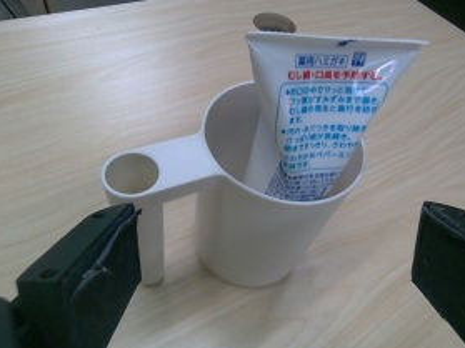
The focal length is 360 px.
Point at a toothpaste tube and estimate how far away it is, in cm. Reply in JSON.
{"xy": [325, 77], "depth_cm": 12.2}
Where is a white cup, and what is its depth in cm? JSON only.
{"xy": [257, 228], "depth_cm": 16.0}
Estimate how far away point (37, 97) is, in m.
0.28
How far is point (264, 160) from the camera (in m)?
0.16
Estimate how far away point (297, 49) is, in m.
0.11
